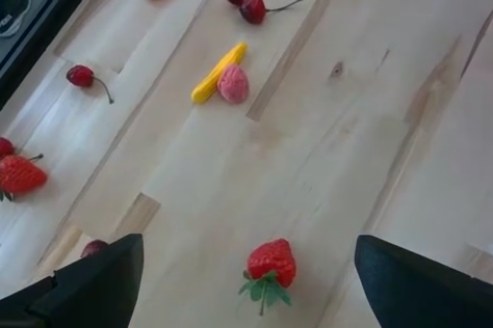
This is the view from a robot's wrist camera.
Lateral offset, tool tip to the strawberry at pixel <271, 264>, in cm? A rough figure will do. 2 cm right
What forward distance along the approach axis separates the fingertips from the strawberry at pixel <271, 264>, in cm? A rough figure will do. About 9 cm
